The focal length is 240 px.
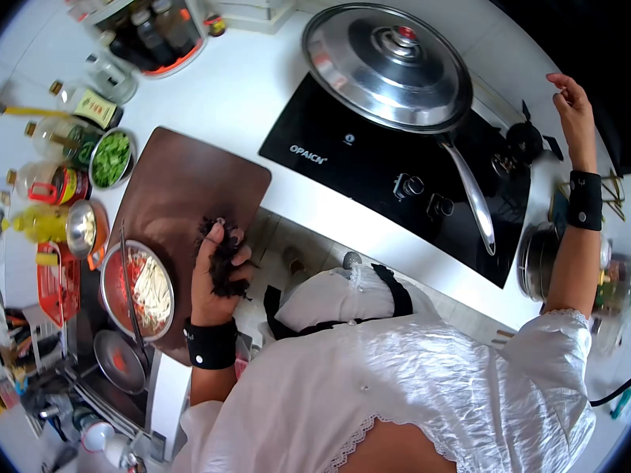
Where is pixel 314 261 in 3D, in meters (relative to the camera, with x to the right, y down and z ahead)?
(-0.007, 0.127, 1.249)

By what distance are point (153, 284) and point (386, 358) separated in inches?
17.50

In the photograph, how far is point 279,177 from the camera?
0.486 meters

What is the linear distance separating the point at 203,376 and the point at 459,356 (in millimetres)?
294

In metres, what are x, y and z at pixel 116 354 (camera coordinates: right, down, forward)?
(-0.764, 0.451, 0.609)

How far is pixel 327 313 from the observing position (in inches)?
11.87

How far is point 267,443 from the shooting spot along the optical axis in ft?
0.444

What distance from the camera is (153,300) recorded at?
388 millimetres

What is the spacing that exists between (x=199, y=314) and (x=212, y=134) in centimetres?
39.6

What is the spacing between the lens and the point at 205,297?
24.9 centimetres

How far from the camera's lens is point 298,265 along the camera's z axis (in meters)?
1.231

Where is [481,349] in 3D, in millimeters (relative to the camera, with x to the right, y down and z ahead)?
(171, 113, 185)

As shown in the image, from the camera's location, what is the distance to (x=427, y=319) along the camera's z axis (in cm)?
22.5

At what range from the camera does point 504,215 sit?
36.92 inches

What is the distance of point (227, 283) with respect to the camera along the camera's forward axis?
25.6 centimetres

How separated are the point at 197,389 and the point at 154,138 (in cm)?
53.6

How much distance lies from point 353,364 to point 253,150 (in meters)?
0.447
